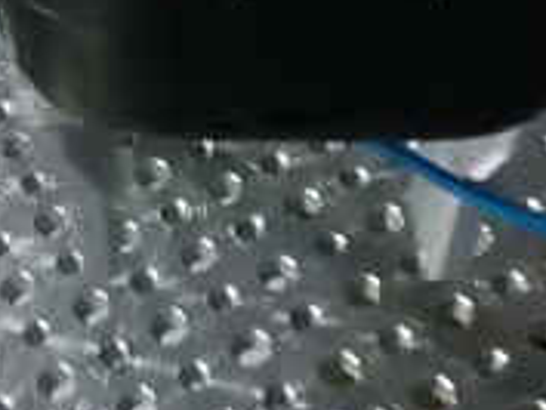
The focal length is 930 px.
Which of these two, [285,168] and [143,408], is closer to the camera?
[143,408]

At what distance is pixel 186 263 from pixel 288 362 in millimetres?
36

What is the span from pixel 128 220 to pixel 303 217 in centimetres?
4.4

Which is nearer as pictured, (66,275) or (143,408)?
(143,408)

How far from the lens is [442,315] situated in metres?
0.21

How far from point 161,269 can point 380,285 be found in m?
0.05

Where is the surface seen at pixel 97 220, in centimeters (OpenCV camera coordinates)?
(-4.4, 0.4, 23.2)

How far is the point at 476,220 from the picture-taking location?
0.22 m

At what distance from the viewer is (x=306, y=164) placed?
0.23 metres

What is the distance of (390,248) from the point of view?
220mm

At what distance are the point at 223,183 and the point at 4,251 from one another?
0.06 m

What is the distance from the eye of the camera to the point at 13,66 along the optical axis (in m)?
0.27

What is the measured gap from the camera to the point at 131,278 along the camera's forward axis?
0.22m

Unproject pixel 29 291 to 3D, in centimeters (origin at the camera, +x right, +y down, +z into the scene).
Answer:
(-5.9, 2.1, 22.3)

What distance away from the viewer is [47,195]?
23.8cm

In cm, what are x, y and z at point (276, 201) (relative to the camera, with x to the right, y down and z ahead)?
(0.1, -0.1, 23.0)

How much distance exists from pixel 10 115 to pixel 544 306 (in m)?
0.15

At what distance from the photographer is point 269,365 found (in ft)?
0.68

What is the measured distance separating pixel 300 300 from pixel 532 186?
61 millimetres

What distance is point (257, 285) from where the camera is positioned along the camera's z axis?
0.22 m

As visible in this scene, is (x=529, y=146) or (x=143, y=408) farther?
(x=529, y=146)
